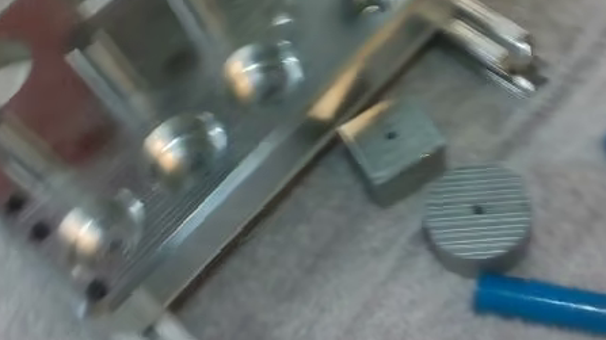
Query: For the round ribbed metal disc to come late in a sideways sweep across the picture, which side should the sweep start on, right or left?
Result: Left
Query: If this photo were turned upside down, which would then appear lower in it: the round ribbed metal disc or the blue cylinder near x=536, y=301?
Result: The round ribbed metal disc
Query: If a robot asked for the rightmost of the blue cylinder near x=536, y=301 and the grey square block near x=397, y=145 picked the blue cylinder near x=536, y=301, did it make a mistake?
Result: No
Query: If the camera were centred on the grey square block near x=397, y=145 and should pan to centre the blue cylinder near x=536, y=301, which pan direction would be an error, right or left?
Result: Left
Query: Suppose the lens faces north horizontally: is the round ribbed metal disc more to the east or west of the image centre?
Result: East
